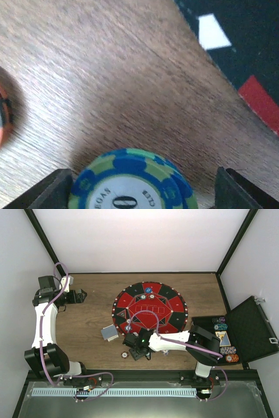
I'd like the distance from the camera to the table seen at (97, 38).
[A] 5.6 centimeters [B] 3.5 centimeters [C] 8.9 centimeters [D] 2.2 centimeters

[C]

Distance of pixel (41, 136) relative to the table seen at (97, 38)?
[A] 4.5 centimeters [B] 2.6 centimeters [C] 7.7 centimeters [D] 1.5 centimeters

[A]

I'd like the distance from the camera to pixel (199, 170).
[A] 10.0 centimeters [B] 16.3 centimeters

[A]

